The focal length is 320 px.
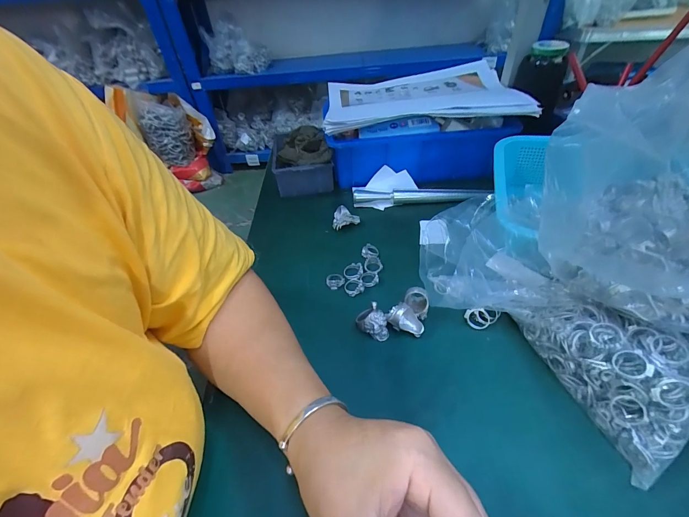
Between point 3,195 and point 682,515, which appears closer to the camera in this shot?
point 3,195

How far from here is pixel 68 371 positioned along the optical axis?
5.42 inches

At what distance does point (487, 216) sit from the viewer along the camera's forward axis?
338mm

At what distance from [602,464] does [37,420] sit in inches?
13.57

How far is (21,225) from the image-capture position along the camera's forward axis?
12.7 cm

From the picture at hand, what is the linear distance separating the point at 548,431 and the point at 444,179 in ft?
1.245

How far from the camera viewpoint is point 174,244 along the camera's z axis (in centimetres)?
19.7

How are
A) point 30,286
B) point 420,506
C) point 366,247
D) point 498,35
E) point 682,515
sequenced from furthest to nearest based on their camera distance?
point 498,35, point 366,247, point 682,515, point 420,506, point 30,286

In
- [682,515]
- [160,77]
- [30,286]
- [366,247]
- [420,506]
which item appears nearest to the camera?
[30,286]

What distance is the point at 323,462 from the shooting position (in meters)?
0.168

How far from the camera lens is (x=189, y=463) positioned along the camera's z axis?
200 millimetres

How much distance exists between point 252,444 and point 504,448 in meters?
0.198

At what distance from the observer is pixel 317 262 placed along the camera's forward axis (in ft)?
1.342

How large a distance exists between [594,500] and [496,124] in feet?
1.460

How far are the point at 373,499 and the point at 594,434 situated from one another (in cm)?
20.9

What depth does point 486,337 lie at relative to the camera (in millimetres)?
318

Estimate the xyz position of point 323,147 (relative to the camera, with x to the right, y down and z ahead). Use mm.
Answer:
(-33, -177, 508)

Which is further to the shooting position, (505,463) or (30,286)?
(505,463)

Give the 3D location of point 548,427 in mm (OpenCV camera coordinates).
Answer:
(163, 135, 253)

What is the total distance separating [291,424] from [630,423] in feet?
0.791

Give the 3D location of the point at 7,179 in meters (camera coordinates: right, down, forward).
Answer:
(-0.130, -0.030, 0.123)

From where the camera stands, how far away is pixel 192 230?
208mm
